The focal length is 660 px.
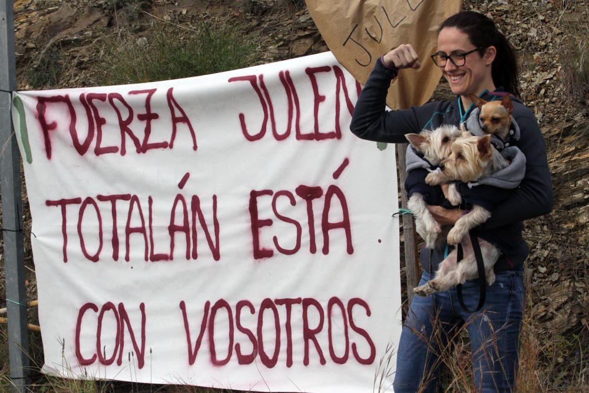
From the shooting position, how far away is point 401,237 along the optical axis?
177 inches

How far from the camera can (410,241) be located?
10.8ft

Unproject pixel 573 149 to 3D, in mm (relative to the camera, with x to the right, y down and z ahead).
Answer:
(1782, -297, 4219)

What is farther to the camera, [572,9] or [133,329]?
[572,9]

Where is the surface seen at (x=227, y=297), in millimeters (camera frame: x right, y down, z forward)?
(-392, 585, 3834)

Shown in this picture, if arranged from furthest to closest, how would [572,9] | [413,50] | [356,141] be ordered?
[572,9]
[356,141]
[413,50]

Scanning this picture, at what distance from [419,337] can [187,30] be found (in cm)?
443

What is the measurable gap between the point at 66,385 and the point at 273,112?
212cm

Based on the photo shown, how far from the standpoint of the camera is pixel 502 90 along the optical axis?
234 centimetres

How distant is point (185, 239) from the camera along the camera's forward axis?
396cm

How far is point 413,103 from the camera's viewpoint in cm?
314

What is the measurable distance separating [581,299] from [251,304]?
1869 mm

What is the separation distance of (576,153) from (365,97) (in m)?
2.19

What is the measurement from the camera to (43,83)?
645 cm

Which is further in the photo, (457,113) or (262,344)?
(262,344)

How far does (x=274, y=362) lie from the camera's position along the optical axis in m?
3.71

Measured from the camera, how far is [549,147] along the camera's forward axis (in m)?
4.32

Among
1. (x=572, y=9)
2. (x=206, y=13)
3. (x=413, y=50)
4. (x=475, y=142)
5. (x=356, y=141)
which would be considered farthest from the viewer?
(x=206, y=13)

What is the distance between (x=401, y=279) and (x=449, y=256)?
200 centimetres

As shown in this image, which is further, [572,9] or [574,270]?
[572,9]

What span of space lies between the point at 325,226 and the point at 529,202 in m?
1.59

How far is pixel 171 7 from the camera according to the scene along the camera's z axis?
21.5 ft

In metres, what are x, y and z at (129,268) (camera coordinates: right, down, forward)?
(-1.02, 0.45, 4.09)
